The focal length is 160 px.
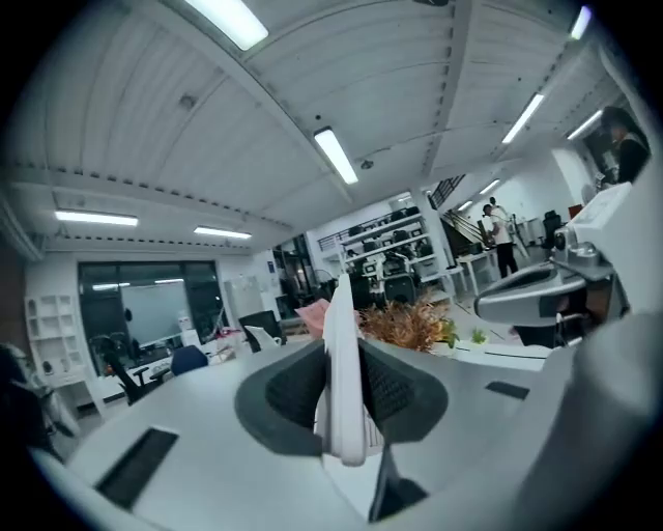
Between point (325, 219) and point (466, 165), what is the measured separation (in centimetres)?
394.2

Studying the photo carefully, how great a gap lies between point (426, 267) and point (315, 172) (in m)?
2.90

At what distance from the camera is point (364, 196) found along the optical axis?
3.68m

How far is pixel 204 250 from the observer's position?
11.205ft

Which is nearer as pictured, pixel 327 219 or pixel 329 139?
pixel 329 139

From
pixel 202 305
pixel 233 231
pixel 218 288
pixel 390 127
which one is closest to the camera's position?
pixel 390 127

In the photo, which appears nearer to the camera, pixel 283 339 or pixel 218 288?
pixel 283 339

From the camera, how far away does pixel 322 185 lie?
2.81 metres

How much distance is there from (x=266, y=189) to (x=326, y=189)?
3.901ft

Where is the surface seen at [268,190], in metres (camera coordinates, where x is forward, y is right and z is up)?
(2.450, -1.153, 1.267)

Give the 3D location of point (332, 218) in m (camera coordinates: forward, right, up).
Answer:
(4.109, -0.095, 1.213)

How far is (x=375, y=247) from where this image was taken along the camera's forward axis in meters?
3.30

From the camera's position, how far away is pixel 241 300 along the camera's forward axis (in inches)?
148.08

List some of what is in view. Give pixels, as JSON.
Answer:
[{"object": "calculator", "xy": [342, 386]}]

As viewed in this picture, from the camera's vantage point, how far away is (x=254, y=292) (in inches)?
165.06

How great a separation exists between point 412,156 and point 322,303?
3.21 metres

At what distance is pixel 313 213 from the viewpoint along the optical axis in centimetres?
390.2

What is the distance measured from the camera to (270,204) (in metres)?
2.91
